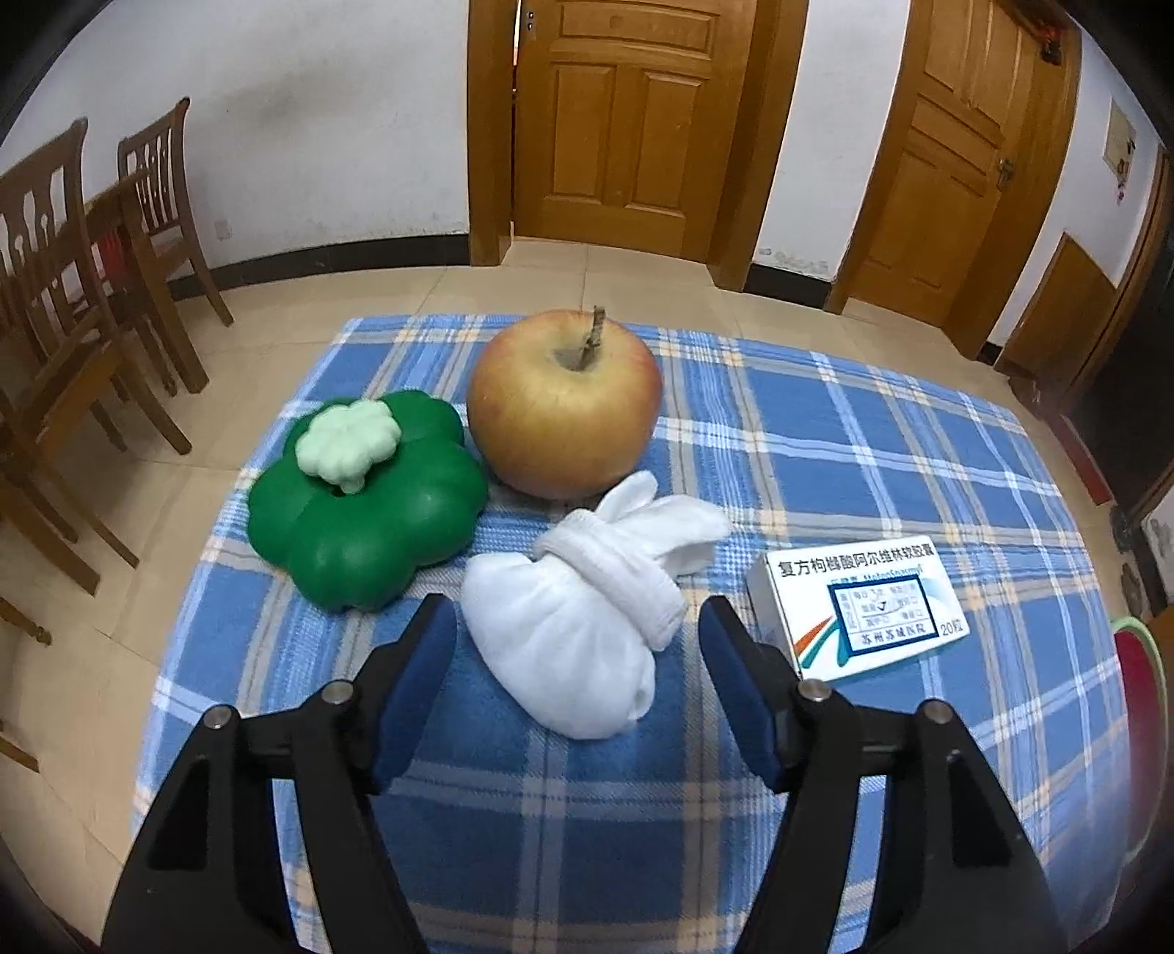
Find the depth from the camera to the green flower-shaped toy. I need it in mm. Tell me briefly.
Around 135 millimetres.
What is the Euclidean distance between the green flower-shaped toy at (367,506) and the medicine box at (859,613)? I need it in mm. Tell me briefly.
I get 167 millimetres.
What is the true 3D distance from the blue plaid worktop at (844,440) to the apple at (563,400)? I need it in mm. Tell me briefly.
Roughly 162 millimetres.
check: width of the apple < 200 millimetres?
Yes
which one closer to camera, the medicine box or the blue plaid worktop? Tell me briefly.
The medicine box, by the look of it.
